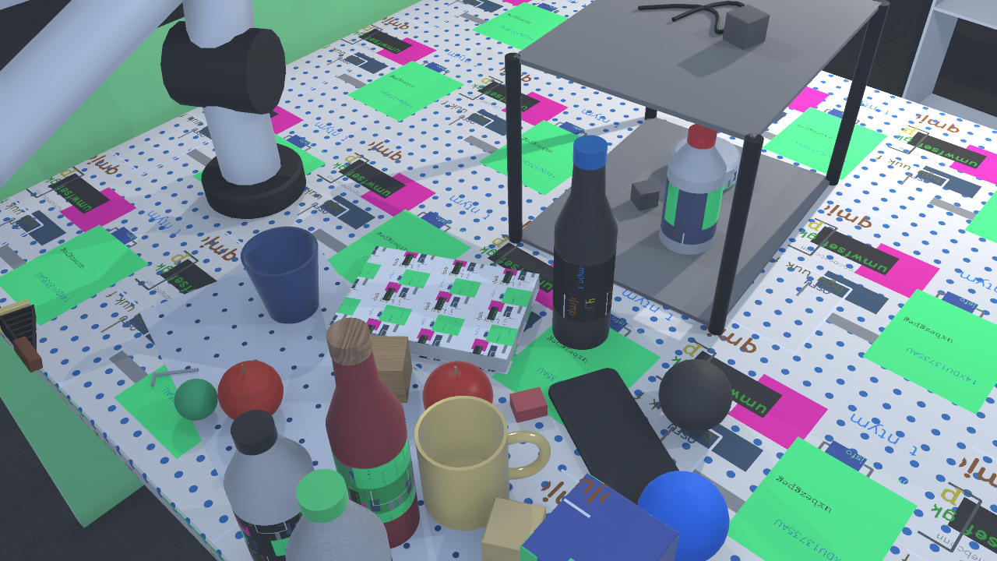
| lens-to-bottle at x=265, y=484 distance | 62.2 centimeters |
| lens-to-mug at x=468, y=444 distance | 79.3 centimeters |
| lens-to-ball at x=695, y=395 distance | 78.3 centimeters |
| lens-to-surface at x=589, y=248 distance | 81.5 centimeters |
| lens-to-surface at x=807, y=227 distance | 104.3 centimeters |
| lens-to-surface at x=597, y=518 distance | 52.3 centimeters |
